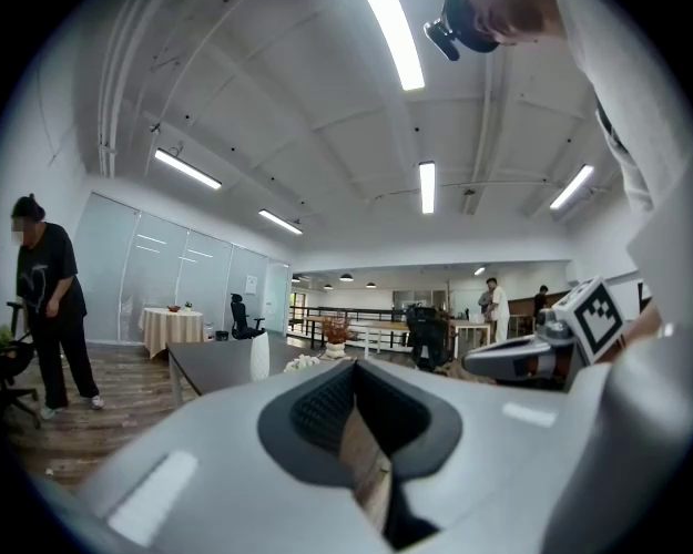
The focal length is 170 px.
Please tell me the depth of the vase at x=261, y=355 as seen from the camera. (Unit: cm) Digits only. 54.0
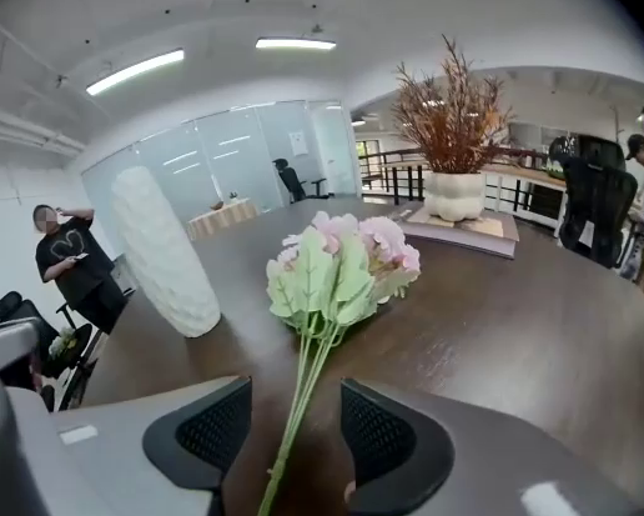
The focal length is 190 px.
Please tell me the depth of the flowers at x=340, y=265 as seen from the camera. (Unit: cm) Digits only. 15.6
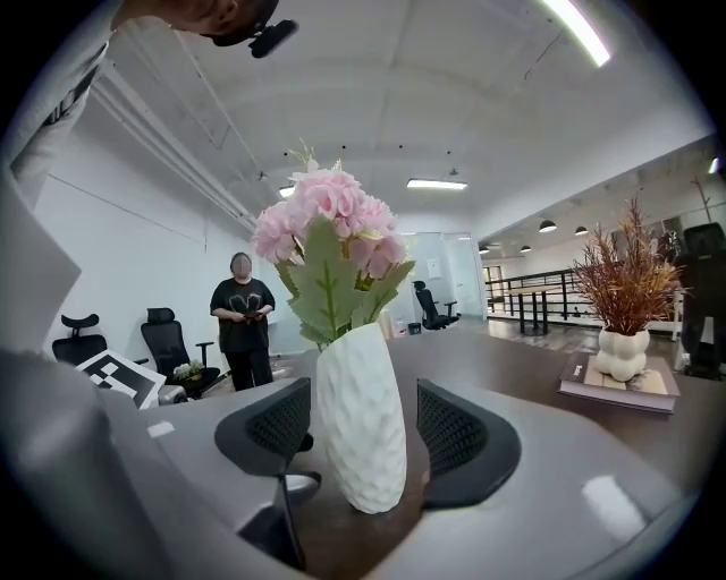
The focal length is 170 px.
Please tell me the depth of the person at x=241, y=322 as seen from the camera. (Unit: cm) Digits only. 126.4
